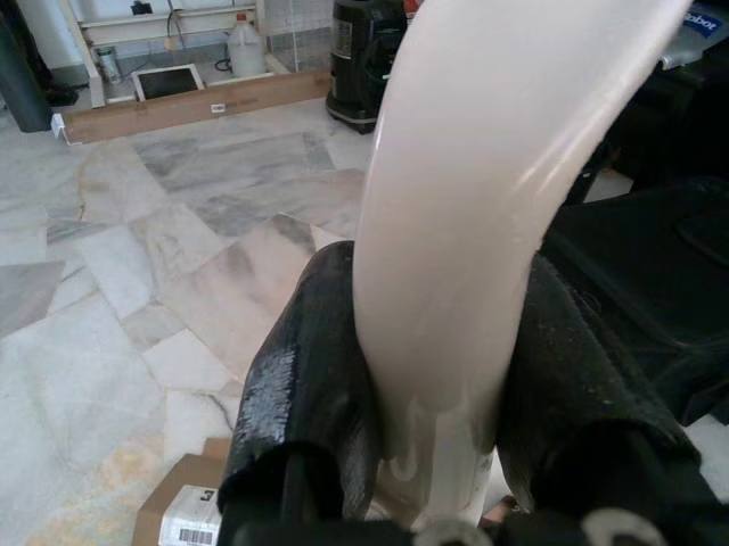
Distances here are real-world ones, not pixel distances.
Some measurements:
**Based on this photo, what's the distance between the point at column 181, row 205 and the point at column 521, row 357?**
1348 mm

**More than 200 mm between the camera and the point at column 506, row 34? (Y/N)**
N

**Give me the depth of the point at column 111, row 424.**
821 mm

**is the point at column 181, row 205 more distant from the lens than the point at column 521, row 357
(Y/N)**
Y

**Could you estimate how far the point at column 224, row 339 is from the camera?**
948 mm

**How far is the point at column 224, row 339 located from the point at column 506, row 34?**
945 mm

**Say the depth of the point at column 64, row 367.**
905 mm

